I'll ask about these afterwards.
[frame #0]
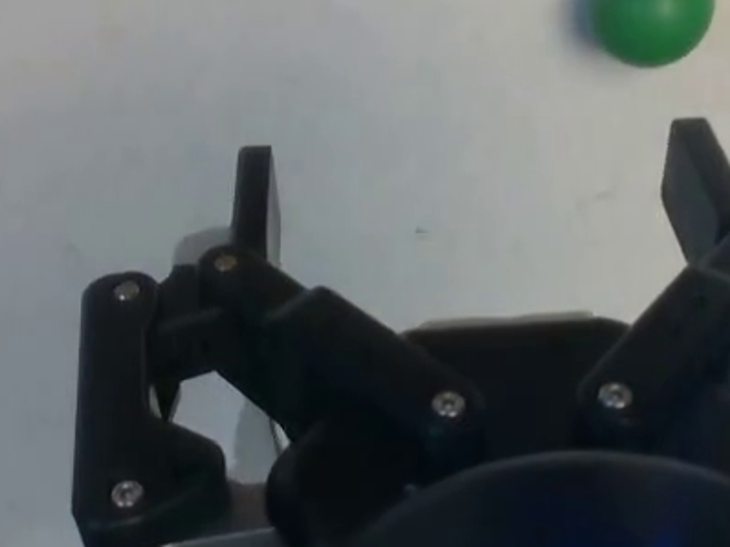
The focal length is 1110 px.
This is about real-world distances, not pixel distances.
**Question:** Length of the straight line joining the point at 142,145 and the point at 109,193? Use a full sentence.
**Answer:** Taking depth into account, the point at 142,145 and the point at 109,193 are 27mm apart.

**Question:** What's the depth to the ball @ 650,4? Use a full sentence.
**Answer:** The estimated depth of the ball @ 650,4 from the camera is 387mm.

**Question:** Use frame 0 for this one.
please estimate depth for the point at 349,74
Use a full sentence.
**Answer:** Judging by eye, the point at 349,74 is 438mm from the camera.

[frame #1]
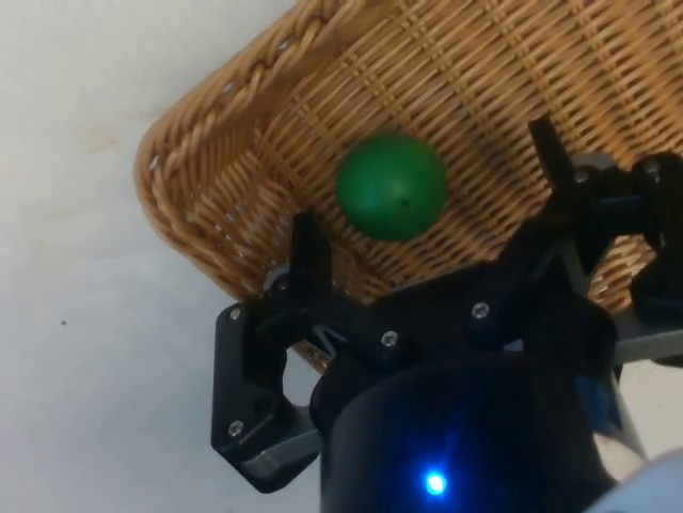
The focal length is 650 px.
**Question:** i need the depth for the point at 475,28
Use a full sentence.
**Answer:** The point at 475,28 appears at a camera distance of 247mm.

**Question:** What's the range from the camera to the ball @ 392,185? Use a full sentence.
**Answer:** The ball @ 392,185 has a depth from the camera of 246mm.

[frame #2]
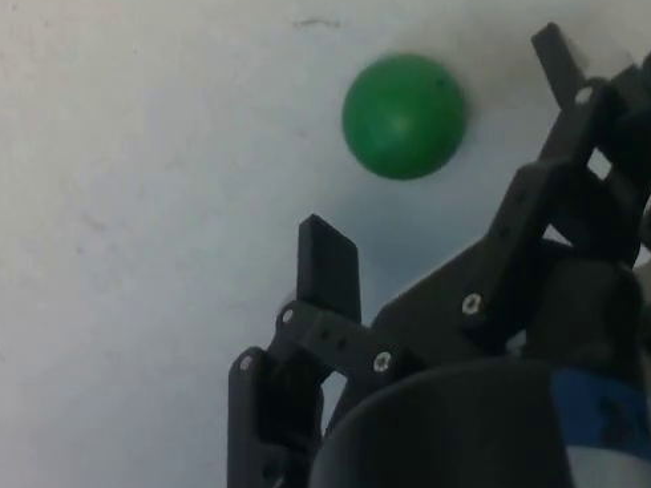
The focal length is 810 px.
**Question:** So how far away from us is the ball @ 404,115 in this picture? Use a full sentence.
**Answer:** Along the camera's viewing axis, the ball @ 404,115 is 266mm out.

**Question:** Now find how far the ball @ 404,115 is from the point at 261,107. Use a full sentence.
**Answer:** The distance of the point at 261,107 from the ball @ 404,115 is about 68mm.

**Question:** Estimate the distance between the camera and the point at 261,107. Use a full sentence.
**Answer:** The image puts the point at 261,107 at a depth of 309mm.

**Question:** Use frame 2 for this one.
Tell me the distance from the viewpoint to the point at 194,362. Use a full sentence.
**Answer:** The depth of the point at 194,362 is 399mm.

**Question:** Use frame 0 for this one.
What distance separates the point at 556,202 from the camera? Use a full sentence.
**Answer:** Judging by eye, the point at 556,202 is 475mm from the camera.

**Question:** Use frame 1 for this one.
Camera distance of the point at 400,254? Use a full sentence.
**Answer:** The range from the camera to the point at 400,254 is 307mm.

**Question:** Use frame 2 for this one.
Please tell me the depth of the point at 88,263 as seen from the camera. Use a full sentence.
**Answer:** Measured from the camera, the point at 88,263 is 361mm away.

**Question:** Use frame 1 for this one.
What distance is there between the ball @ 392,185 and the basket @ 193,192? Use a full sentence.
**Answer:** The vector from the ball @ 392,185 to the basket @ 193,192 has a length of 76mm.

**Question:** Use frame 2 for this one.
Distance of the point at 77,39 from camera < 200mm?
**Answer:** no

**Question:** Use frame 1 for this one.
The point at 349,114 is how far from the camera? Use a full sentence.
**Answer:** Judging by eye, the point at 349,114 is 269mm from the camera.

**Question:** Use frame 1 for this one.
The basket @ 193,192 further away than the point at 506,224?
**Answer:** no

